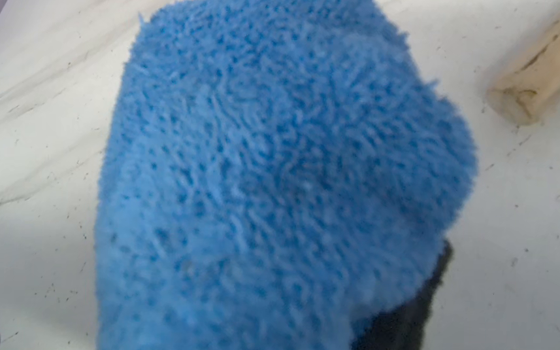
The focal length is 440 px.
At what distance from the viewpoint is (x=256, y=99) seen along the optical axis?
0.209ft

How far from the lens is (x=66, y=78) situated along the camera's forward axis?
0.395 metres

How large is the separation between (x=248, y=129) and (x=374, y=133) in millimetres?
18

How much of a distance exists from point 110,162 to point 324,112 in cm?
3.5

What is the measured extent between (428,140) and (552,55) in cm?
16.0

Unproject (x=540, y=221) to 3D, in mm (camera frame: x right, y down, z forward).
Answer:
(101, 15, 200)

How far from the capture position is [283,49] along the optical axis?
69mm

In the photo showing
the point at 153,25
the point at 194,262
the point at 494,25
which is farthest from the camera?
the point at 494,25

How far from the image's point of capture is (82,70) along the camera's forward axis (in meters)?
0.387

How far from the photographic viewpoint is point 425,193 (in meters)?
0.067

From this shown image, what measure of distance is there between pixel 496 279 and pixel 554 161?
52 mm

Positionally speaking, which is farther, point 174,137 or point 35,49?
point 35,49

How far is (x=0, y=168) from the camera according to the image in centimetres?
38.6

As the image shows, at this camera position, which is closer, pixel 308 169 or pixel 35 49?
pixel 308 169

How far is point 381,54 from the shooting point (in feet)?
0.232

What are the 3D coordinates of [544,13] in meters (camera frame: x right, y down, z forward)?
(0.124, -0.074, 0.228)

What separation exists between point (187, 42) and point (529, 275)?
6.81 inches

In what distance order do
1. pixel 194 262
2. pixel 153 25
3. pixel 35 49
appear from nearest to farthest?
pixel 194 262
pixel 153 25
pixel 35 49

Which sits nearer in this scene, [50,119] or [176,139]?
[176,139]

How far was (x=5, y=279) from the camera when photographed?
1.063 ft

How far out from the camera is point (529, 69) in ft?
0.644

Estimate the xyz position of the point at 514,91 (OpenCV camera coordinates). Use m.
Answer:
(0.093, -0.033, 0.196)

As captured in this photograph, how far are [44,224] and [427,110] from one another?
0.337m
